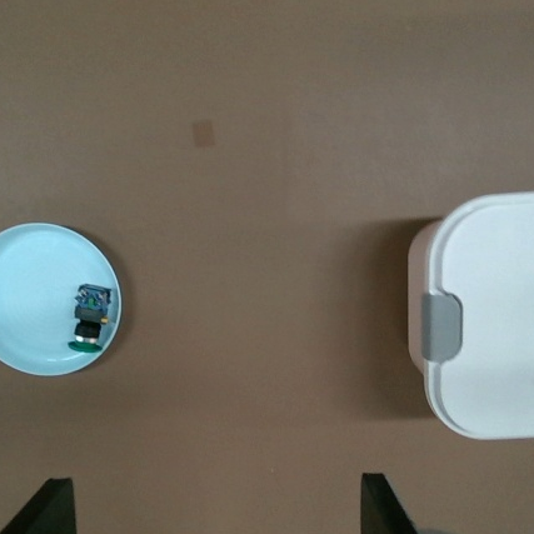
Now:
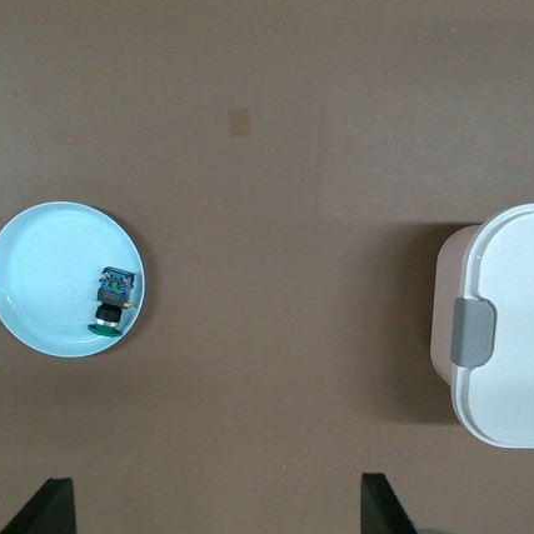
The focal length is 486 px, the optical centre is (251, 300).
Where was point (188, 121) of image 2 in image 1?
[152, 136]
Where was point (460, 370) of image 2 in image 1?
[431, 365]
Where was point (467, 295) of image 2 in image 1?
[432, 290]
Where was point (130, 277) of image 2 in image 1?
[106, 292]
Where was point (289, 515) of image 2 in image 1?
[281, 518]
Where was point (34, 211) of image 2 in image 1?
[8, 234]
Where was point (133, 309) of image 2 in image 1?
[111, 324]
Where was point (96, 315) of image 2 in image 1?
[76, 332]
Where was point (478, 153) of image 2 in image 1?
[442, 147]
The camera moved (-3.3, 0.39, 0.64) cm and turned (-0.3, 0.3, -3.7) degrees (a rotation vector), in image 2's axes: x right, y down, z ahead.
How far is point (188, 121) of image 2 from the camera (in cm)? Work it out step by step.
Same point in image 1: (152, 136)
Lens distortion: small
Corrected for the turn = (152, 136) rotated by (0.3, -0.3, 3.7) degrees = (160, 127)
Parallax in x = 160 - 188 = -28 px
Pixels from centre = 160 - 251 = -91 px
Depth = (focal length * move right - pixels from centre * move ahead) / parallax = (486 * (-3.3) - (-91) * 0.64) / (-28) = (-1603.8 - (-58.24)) / (-28) = -1545.56 / (-28) = 55.2 cm
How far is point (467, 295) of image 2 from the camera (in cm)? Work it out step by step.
Same point in image 1: (432, 290)
Lens distortion: small
Corrected for the turn = (432, 290) rotated by (0.3, -0.3, 3.7) degrees = (429, 299)
Parallax in x = 429 - 467 = -38 px
Pixels from centre = 429 - 251 = 178 px
Depth = (focal length * move right - pixels from centre * move ahead) / parallax = (486 * (-3.3) - 178 * 0.64) / (-38) = (-1603.8 - 113.92) / (-38) = -1717.72 / (-38) = 45.2 cm
